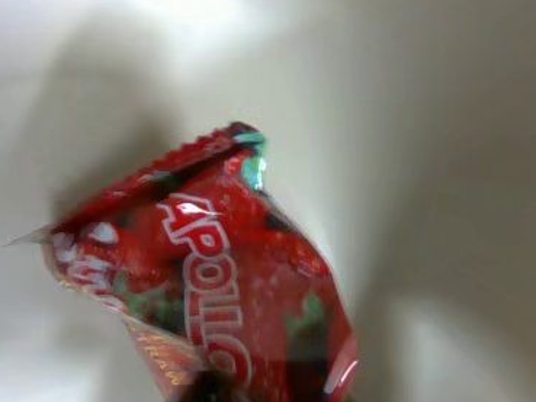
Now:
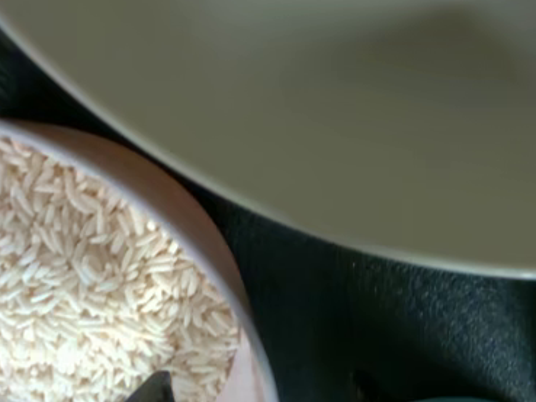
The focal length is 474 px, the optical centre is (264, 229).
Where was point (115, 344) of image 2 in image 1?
out of view
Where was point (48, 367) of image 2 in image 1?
out of view
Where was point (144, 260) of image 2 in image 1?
out of view
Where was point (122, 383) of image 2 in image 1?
out of view
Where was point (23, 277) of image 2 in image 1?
out of view
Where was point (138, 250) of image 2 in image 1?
out of view
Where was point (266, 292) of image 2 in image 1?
out of view
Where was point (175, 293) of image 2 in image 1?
out of view
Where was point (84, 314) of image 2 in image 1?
out of view
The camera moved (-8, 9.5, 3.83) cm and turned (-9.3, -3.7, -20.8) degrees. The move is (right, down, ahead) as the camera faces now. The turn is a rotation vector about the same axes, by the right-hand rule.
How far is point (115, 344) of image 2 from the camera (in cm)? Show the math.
In image 1: out of view, so can't triangulate
Depth: about 11.8 cm
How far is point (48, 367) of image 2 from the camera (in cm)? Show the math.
In image 1: out of view, so can't triangulate
Depth: about 12.2 cm
